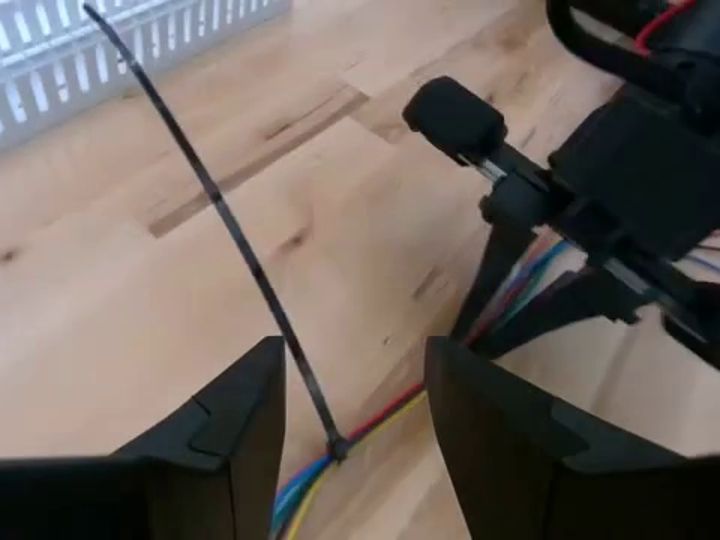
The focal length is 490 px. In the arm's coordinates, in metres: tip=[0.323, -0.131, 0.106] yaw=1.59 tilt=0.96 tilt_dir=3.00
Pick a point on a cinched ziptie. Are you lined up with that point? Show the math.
Cinched ziptie: pixel (233, 230)
Where the gripper would land, going straight down: (281, 470)
Gap right in the image: about -0.032 m
Gap up in the image: about 0.125 m
Image right, in the arm's axes = (cos(yaw), sin(yaw)) = (cos(1.59), sin(1.59)) = (-0.019, 1.000)
Image up, in the arm's axes = (-sin(yaw), cos(yaw)) = (-1.000, -0.019)
Move = gap right * image right + gap up * image up = -0.032 * (-0.019, 1.000) + 0.125 * (-1.000, -0.019) = (-0.124, -0.034) m
New position = tip + move = (0.323, -0.131) + (-0.124, -0.034) = (0.199, -0.165) m
Length of the move = sqrt((-0.124)^2 + (-0.034)^2) = 0.129 m
Lined up (within 0.02 m)? 0.129 >= 0.02, so no
